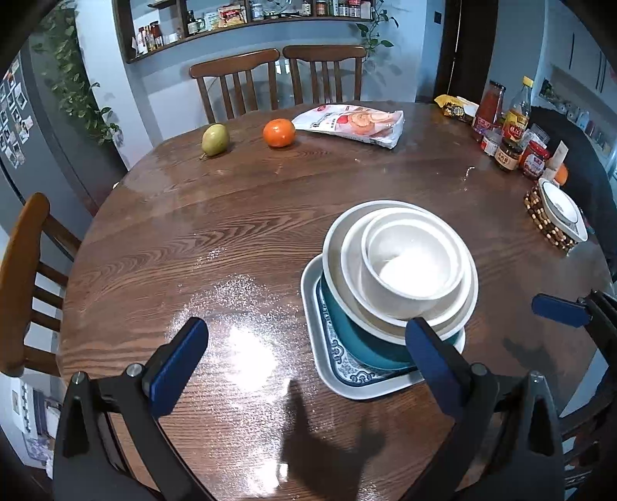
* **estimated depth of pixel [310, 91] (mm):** 1090
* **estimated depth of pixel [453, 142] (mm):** 449
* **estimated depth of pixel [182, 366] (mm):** 78
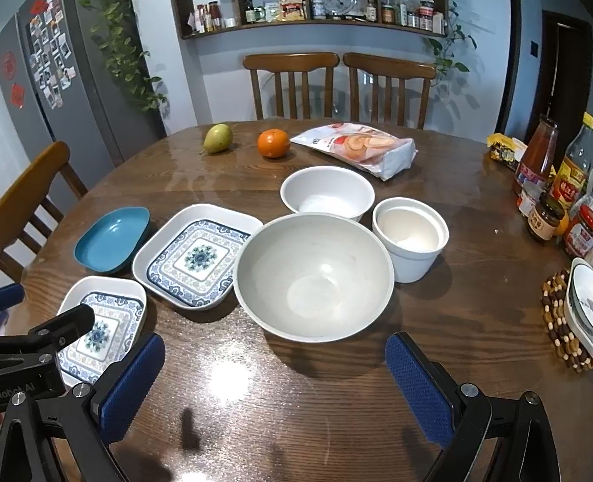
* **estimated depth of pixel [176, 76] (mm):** 1099
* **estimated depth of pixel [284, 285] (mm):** 288
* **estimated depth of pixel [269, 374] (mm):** 229
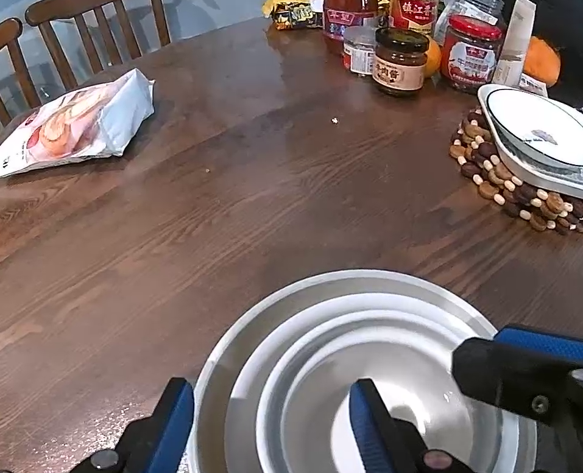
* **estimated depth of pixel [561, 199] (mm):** 245
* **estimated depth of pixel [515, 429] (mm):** 110
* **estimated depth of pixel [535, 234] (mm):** 258
